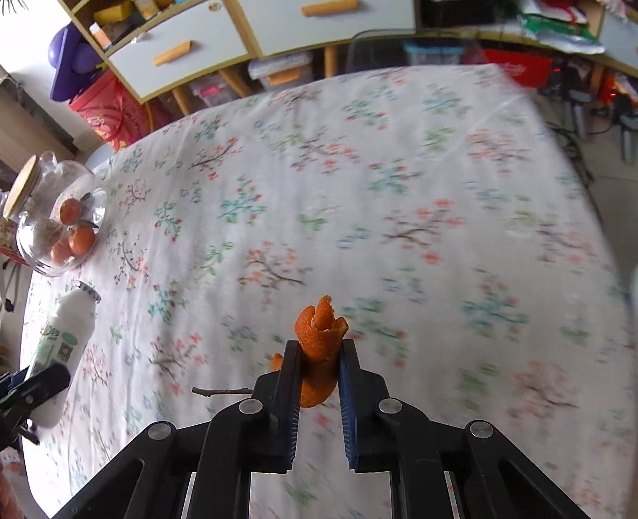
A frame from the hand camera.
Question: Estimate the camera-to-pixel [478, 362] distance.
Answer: 6.3 inches

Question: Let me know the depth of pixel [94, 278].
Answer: 10.9 inches

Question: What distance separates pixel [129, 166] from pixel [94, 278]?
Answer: 7.4 inches

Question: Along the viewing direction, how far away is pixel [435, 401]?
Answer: 6.3 inches

